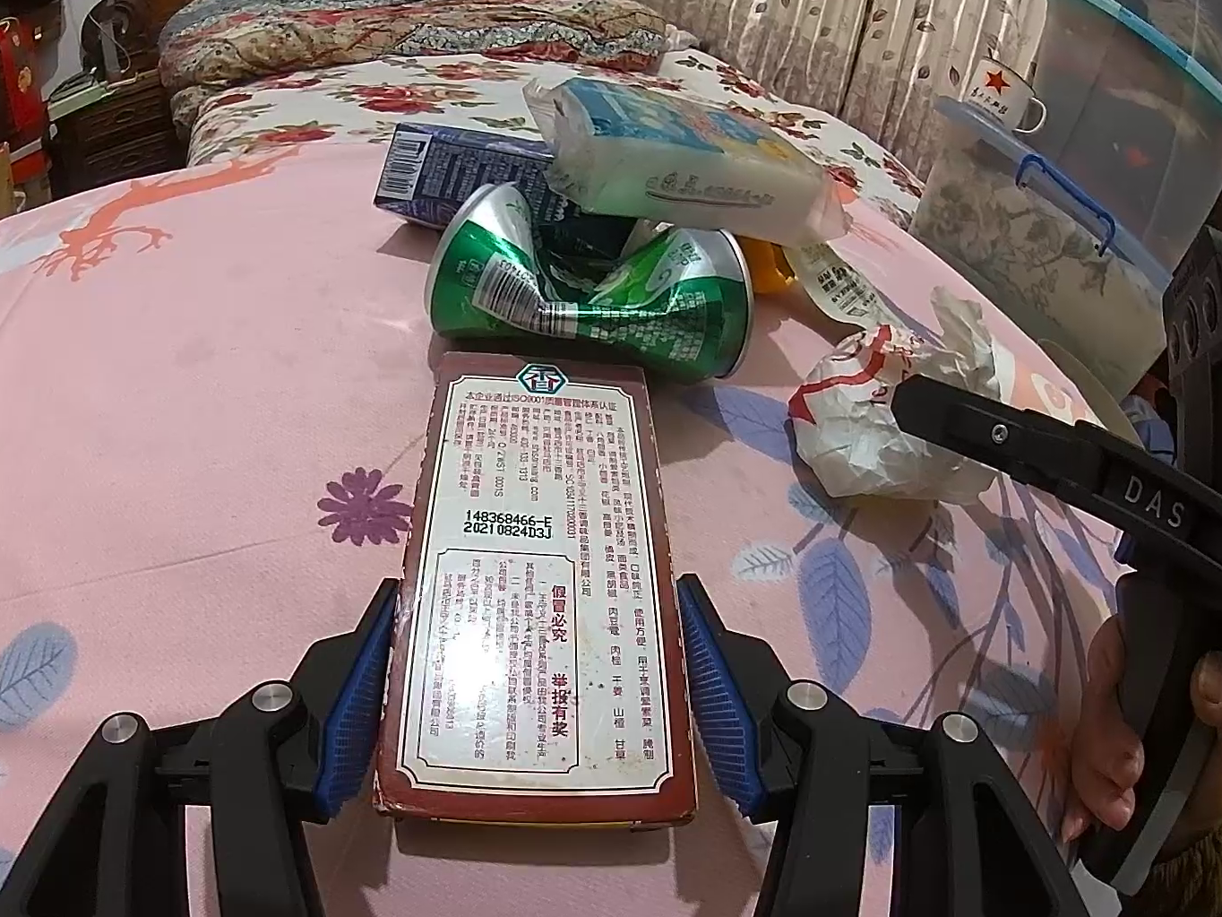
From where the picture was taken, the pink bedsheet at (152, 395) is about six inches away.
The span of the brown printed box from edge to edge is two inches.
